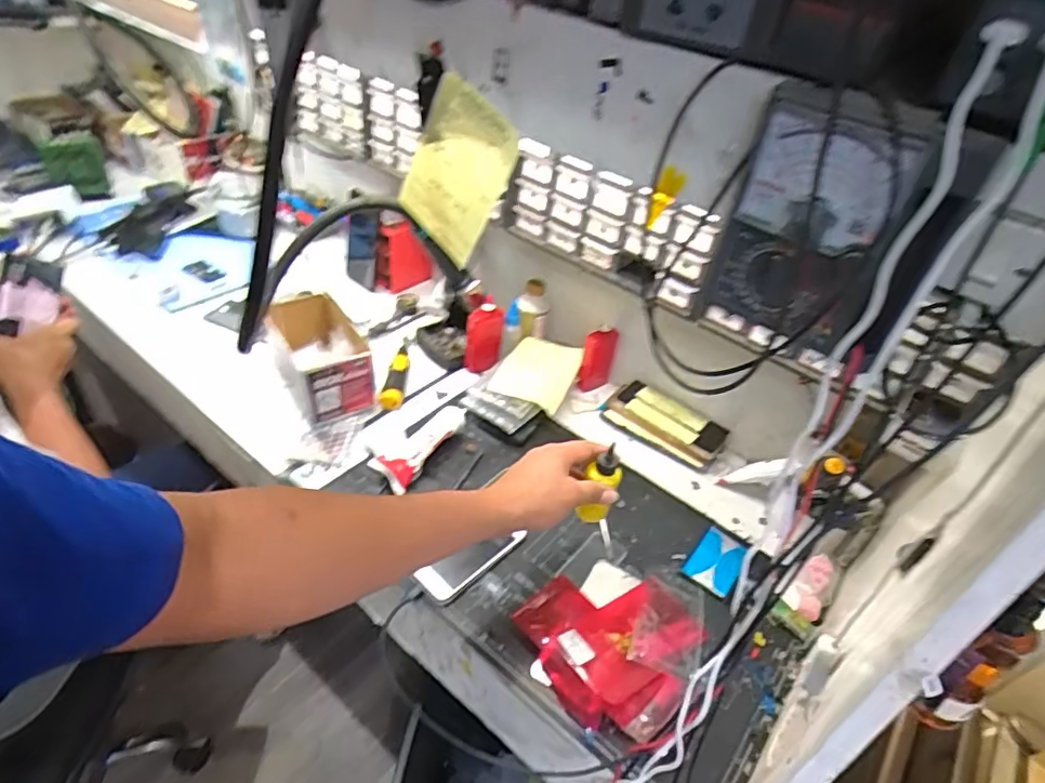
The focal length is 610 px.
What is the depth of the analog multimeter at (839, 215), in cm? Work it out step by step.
Edge pixels: (852, 90), (760, 343)
Real size ≈ 16.7 cm
Size in pixels = √((852 − 760)² + (343 − 90)²) = 269 px
Distance = focal length × real size / size in pixels = 610 × 16.7 / 269 = 37.9 cm
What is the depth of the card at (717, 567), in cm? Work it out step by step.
Edge pixels: (733, 538), (702, 587)
Real size ≈ 6.8 cm
Size in pixels = √((733 − 702)² + (587 − 538)²) = 58 px
Distance = focal length × real size / size in pixels = 610 × 6.8 / 58 = 71.5 cm
